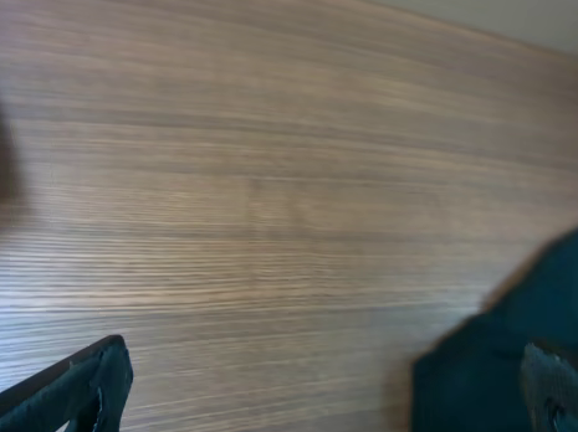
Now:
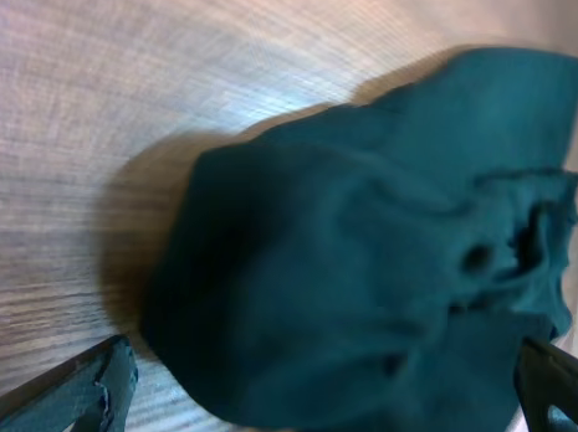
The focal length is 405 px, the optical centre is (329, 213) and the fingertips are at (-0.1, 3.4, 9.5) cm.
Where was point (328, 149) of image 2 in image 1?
[466, 342]
